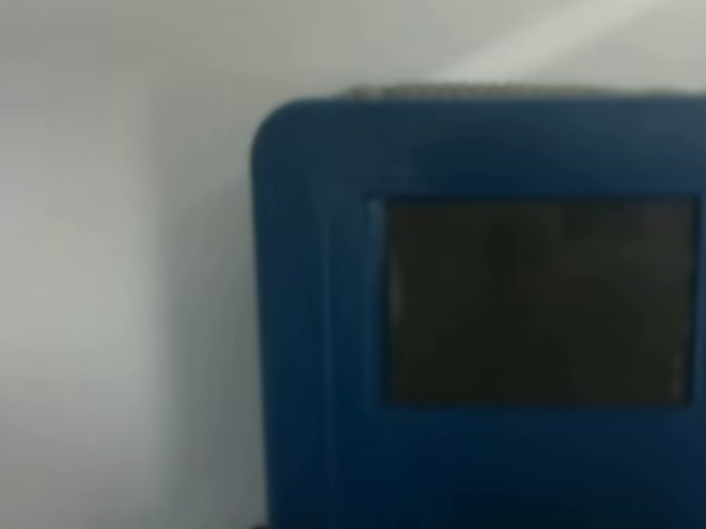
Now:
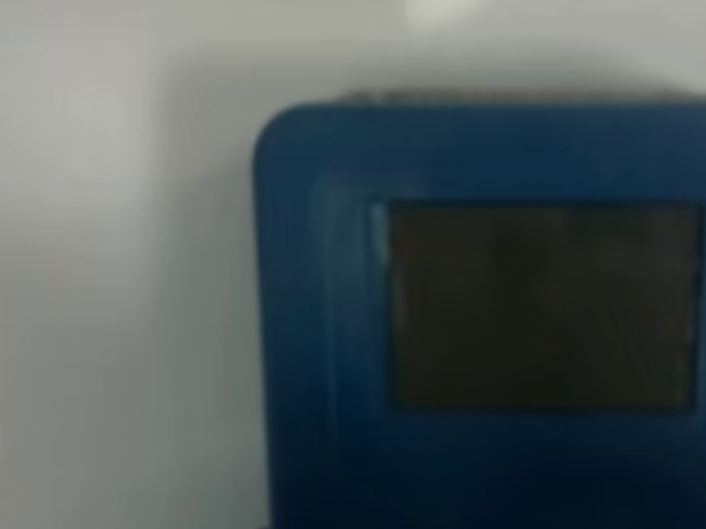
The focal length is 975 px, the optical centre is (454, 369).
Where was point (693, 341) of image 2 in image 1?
moved
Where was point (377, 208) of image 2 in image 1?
moved
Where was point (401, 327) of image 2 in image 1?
moved
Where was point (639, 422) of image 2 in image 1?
moved
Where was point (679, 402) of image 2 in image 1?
moved
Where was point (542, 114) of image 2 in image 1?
moved
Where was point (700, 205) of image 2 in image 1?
moved
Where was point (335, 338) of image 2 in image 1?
moved
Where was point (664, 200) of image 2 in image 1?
moved
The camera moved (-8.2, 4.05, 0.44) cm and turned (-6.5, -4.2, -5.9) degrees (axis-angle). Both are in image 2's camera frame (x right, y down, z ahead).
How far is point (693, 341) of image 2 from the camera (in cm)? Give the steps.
Match in image 1: it moved, so can't triangulate
Depth by eye ~ 9.4 cm
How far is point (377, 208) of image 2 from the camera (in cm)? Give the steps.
Match in image 1: it moved, so can't triangulate
Depth by eye ~ 9.2 cm
